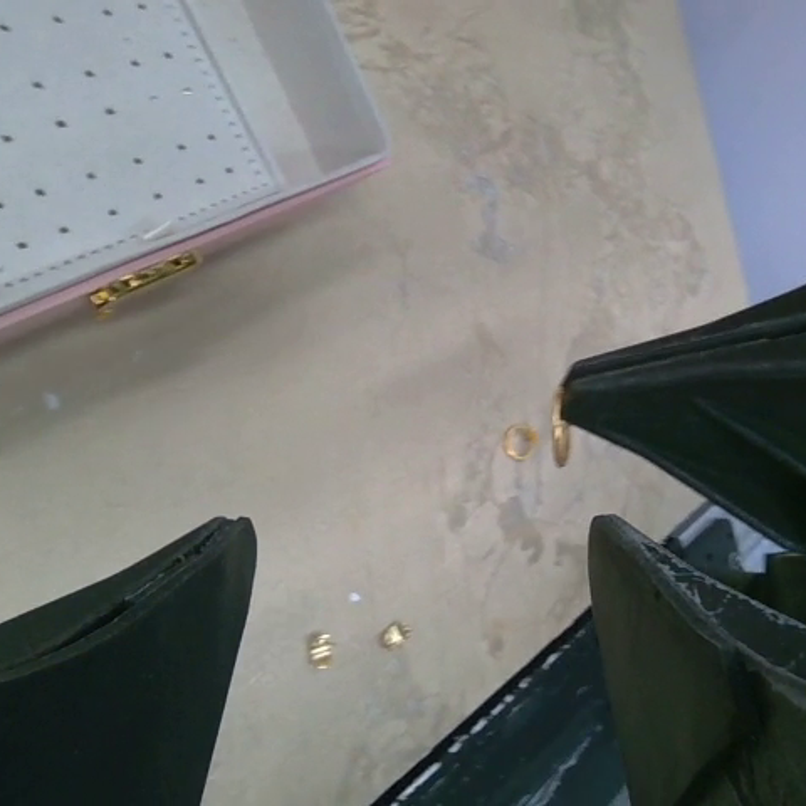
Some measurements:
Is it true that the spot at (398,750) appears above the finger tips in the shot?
No.
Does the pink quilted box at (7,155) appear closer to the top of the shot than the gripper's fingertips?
Yes.
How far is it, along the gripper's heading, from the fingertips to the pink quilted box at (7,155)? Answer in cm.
10.6 centimeters.
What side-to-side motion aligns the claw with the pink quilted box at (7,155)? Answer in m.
Left by 0.118 meters.
